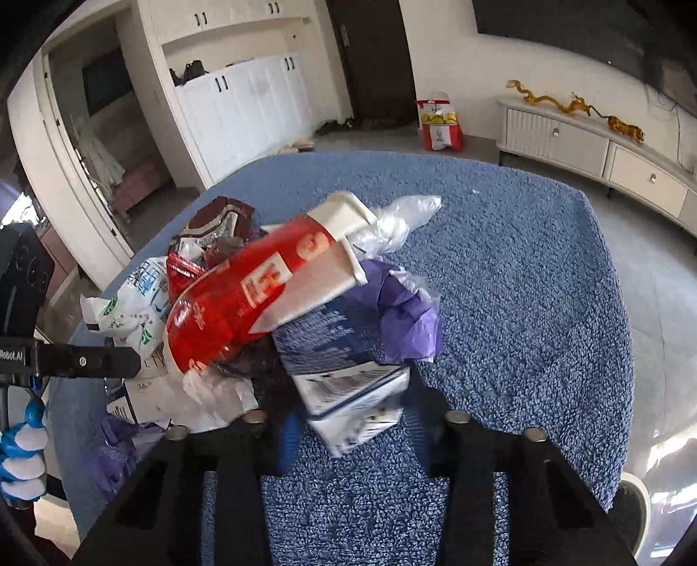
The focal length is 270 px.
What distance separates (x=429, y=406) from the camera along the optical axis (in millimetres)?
83

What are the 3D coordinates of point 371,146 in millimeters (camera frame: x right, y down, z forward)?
(125, -1086, 1720)

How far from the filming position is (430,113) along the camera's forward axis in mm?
1301

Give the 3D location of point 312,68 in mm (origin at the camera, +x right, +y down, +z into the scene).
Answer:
(-402, -2176, 1843)

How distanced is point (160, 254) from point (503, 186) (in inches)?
17.21

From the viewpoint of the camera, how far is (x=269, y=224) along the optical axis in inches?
10.51

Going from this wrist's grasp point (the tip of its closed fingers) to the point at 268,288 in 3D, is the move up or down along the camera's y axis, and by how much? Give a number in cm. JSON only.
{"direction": "up", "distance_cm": 4.0}

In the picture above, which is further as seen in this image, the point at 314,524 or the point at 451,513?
the point at 314,524

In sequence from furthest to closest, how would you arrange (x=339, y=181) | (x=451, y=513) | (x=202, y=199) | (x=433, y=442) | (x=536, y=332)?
(x=202, y=199)
(x=339, y=181)
(x=536, y=332)
(x=433, y=442)
(x=451, y=513)

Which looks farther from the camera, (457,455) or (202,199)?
(202,199)

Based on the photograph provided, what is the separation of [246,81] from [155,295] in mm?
2231

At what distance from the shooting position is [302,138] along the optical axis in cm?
217.0

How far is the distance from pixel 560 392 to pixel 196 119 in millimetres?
2146

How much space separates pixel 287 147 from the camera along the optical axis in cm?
195.3

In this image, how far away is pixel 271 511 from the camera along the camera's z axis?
0.10m

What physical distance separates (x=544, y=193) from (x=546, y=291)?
0.467ft

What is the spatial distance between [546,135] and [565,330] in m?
1.41

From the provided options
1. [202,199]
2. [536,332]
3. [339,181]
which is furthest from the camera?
[202,199]

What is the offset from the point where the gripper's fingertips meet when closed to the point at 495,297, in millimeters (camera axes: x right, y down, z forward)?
(89, -36, 26)

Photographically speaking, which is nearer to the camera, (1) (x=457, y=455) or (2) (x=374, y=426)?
(1) (x=457, y=455)

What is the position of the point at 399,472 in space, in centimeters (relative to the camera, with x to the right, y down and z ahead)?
(2.1, 8.2, 10.5)

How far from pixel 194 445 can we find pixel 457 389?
0.12m

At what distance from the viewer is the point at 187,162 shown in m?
1.54

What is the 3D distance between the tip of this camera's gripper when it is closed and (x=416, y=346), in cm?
3.2

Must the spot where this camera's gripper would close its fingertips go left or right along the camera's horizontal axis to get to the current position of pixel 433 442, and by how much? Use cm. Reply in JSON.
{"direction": "right", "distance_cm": 2.2}

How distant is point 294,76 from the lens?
1768 millimetres

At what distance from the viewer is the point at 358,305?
164mm
